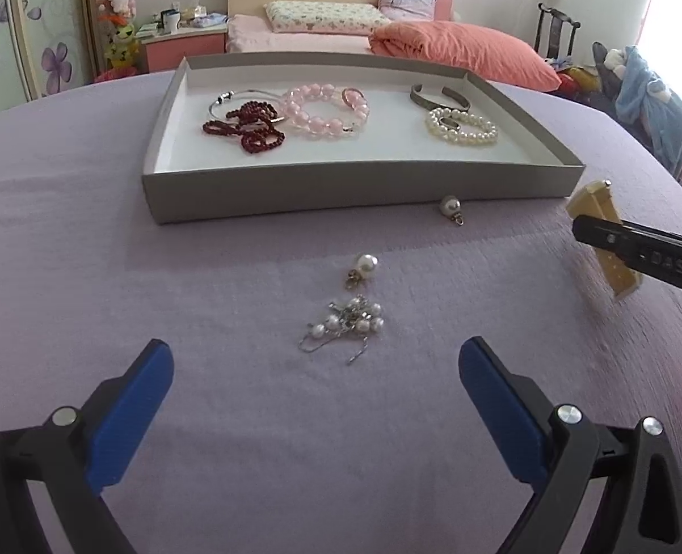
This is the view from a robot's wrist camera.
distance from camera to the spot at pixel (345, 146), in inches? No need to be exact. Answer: 10 in from the camera.
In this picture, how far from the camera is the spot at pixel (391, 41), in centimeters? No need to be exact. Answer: Estimated at 124 cm.
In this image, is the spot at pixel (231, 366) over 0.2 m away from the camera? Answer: nope
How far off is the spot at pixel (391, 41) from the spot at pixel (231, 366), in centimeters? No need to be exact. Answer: Around 154 cm.
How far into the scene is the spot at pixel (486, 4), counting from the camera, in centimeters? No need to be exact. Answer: It's about 189 cm away.
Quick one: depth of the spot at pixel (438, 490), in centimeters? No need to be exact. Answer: 12 cm or so.
